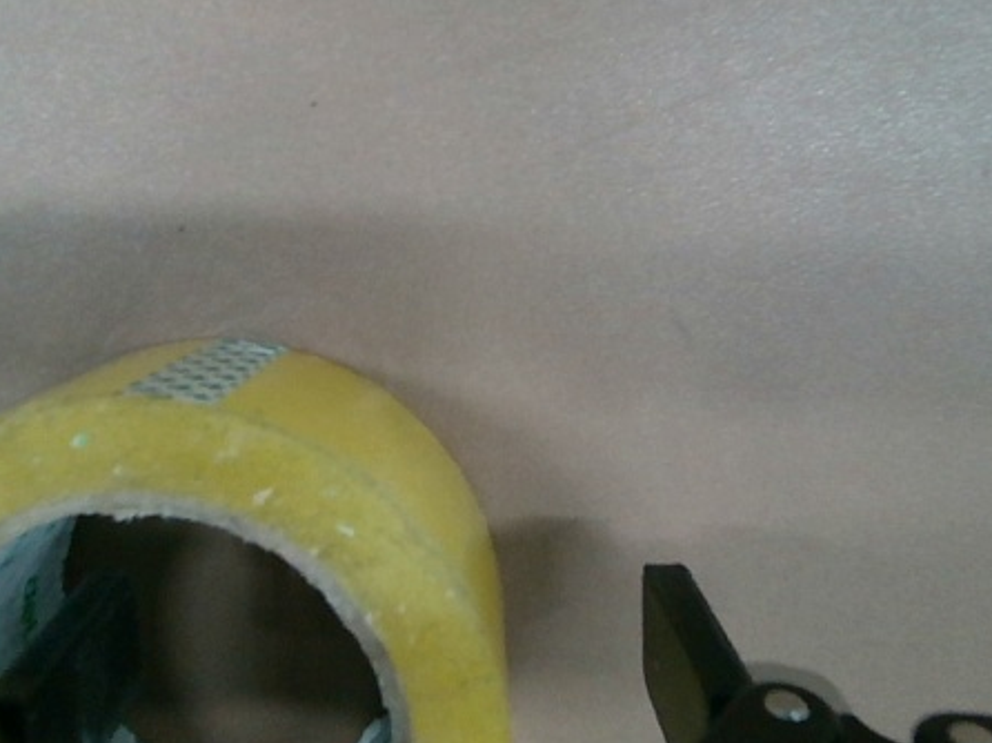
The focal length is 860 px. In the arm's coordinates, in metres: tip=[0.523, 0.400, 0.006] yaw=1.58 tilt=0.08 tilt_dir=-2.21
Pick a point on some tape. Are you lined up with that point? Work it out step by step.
Tape: at (252, 439)
Going straight down, the gripper lands at: (391, 583)
Error right in the picture ≈ -0.015 m
Error up in the picture ≈ 0.038 m
Picture right, in the arm's axes = (cos(yaw), sin(yaw)) = (cos(1.58), sin(1.58)) = (-0.009, 1.000)
Picture up, in the arm's axes = (-sin(yaw), cos(yaw)) = (-1.000, -0.009)
Move = error right × picture right + error up × picture up = -0.015 × (-0.009, 1.000) + 0.038 × (-1.000, -0.009) = (-0.038, -0.015) m
New position = tip + move = (0.523, 0.400) + (-0.038, -0.015) = (0.485, 0.385) m
Length of the move = √((-0.038)² + (-0.015)²) = 0.041 m
Lined up (within 0.02 m)? 0.041 ≥ 0.02, so no
